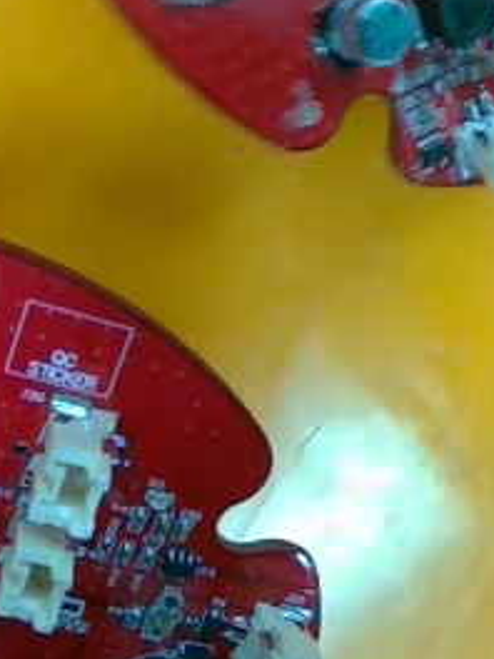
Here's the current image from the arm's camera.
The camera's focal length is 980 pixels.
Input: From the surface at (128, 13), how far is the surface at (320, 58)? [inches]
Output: approx 0.8 inches
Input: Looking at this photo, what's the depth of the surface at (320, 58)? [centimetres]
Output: Its depth is about 9.4 centimetres.
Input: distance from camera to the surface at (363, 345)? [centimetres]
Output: Looks like 12.3 centimetres.
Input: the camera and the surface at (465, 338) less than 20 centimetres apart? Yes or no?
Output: Yes
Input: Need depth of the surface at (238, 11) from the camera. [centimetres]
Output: The depth is 8.9 centimetres.
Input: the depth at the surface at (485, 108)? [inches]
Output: Somewhere near 4.0 inches.
